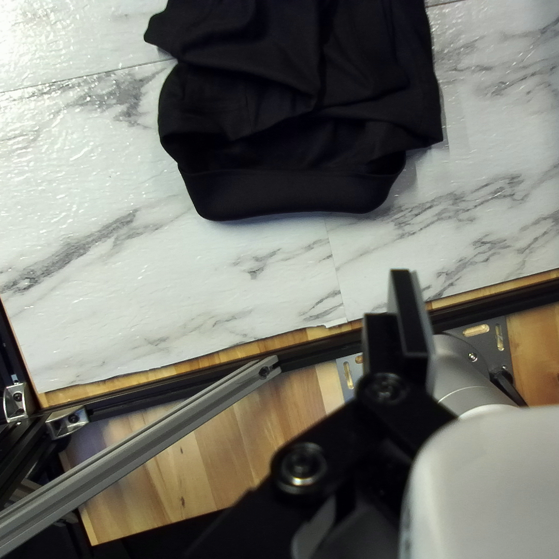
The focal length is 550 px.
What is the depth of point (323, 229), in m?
0.53
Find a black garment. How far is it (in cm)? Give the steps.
Location: (299, 93)
Opposite edges: (159, 112), (438, 96)
Size in the image = √((438 - 159)² + (112 - 96)²) = 279 px
Actual size ≈ 25.1 cm
Depth = focal length · actual size / size in the image = 550 · 25.1 / 279 = 49.5 cm
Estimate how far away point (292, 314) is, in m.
0.55
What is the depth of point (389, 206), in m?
0.54
